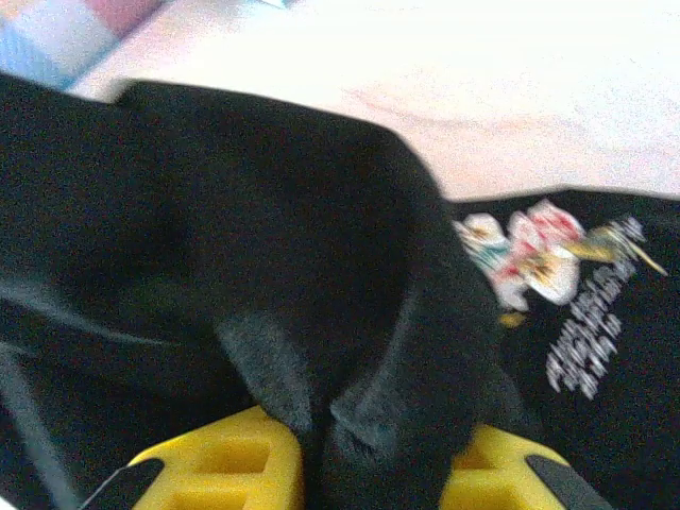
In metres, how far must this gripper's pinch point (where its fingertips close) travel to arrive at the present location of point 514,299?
0.17

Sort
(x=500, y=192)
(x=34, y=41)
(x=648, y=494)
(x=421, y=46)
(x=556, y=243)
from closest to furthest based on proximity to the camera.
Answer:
(x=648, y=494) → (x=556, y=243) → (x=500, y=192) → (x=421, y=46) → (x=34, y=41)

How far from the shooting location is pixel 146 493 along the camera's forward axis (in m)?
0.06

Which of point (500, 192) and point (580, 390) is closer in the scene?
point (580, 390)

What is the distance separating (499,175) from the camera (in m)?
0.32

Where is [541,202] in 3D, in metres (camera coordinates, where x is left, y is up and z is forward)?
(-0.138, 0.036, 0.279)

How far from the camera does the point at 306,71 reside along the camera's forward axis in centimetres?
42.7

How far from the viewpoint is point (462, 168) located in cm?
33.0

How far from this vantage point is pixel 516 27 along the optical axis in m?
0.37

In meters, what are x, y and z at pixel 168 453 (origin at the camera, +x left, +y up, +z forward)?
(0.026, -0.031, 0.065)

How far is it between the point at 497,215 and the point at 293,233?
0.764ft

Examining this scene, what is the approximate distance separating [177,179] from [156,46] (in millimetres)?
548

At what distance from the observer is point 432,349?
6.1 centimetres

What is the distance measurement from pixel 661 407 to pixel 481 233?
0.439ft

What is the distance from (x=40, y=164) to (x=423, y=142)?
0.31 metres

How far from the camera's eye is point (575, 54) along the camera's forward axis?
0.34 meters

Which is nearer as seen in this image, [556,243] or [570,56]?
[556,243]

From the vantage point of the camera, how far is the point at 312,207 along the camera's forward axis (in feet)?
0.28

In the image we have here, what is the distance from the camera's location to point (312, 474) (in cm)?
6.7

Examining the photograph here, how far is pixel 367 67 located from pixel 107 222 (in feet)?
1.22

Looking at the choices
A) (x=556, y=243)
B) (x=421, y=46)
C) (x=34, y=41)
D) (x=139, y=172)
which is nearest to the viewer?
(x=139, y=172)

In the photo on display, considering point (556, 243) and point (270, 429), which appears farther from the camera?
point (556, 243)

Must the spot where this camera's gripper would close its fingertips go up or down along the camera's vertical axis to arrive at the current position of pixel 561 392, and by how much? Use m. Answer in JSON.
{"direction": "down", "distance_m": 0.038}

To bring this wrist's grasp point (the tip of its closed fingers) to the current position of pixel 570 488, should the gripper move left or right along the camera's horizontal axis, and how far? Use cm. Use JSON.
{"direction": "right", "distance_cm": 3.0}

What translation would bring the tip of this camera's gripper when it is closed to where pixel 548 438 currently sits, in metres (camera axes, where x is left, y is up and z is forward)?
(-0.112, -0.061, 0.126)

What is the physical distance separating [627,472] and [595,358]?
0.184 feet

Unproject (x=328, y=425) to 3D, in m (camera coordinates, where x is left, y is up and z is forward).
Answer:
(0.001, -0.027, 0.067)
